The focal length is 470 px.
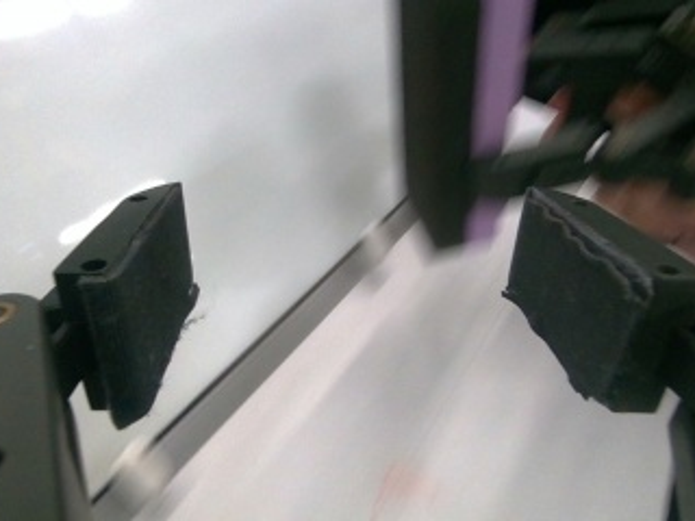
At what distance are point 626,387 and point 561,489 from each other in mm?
183

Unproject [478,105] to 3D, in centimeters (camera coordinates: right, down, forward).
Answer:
(4.3, -5.1, 15.6)

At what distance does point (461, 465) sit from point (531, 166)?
0.478 feet

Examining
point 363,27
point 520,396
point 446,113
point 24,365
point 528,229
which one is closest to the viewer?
point 24,365

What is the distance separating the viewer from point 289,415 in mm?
228

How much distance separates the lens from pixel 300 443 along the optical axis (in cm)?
22.1

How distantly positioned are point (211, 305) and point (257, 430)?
0.215 feet

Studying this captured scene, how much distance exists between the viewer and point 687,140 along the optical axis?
0.166 metres

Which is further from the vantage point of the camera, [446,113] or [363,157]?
[363,157]

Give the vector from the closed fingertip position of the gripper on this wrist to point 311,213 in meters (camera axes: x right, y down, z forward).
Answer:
(-0.018, -0.020, 0.139)

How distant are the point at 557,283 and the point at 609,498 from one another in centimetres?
19.6

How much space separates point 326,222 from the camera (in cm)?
25.5

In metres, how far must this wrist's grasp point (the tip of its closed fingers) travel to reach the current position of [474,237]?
0.098

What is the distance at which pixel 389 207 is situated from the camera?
0.972 feet

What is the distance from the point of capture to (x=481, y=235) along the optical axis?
0.192 m

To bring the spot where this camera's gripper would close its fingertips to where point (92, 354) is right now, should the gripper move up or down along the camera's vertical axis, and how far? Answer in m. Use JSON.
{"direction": "down", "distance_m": 0.020}

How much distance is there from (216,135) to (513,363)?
203 millimetres

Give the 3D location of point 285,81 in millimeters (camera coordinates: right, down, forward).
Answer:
(-31, -90, 236)

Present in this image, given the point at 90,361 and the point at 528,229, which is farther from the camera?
the point at 528,229

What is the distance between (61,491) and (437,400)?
22.3 centimetres

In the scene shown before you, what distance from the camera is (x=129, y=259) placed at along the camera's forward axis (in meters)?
0.076

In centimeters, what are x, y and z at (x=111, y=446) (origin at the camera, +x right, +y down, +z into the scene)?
(-8.8, 6.9, 17.0)

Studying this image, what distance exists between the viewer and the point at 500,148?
16.9 cm

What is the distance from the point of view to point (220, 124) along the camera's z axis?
208mm

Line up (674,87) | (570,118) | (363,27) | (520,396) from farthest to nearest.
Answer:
(363,27), (520,396), (570,118), (674,87)

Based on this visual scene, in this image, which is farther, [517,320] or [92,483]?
[517,320]

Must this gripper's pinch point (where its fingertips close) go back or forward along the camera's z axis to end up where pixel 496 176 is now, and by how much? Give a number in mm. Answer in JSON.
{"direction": "forward", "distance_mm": 63}
